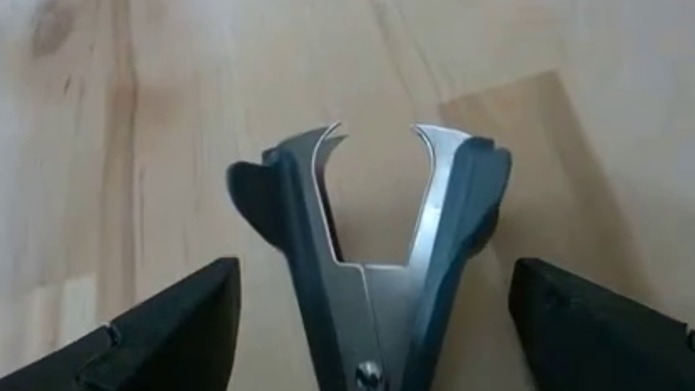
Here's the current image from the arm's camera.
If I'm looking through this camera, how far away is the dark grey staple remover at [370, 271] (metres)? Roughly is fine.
0.09
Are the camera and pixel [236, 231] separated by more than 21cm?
no
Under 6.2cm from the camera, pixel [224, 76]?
no
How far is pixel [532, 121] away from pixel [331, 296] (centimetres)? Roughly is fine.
5
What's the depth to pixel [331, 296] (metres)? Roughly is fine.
0.09
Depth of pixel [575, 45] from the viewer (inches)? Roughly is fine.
5
